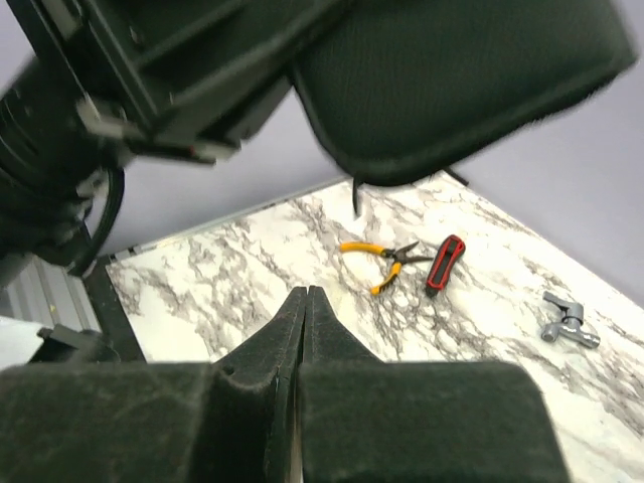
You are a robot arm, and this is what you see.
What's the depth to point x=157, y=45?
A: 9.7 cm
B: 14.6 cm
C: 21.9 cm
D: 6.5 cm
B: 14.6 cm

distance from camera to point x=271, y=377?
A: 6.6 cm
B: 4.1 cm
A: 6.6 cm

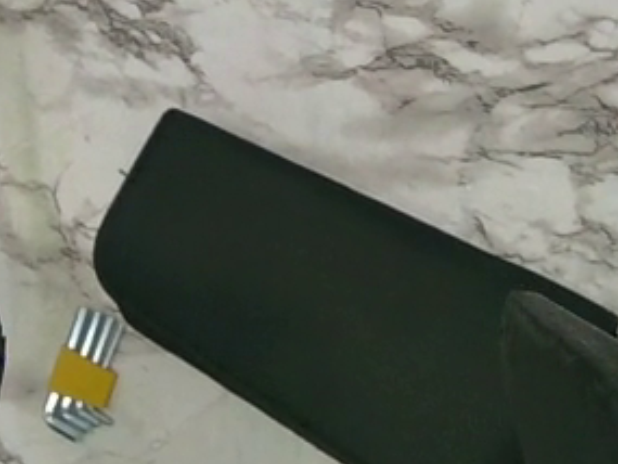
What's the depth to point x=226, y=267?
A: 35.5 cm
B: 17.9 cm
A: 35.5 cm

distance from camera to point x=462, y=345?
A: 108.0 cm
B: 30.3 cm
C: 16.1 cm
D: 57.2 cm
B: 30.3 cm

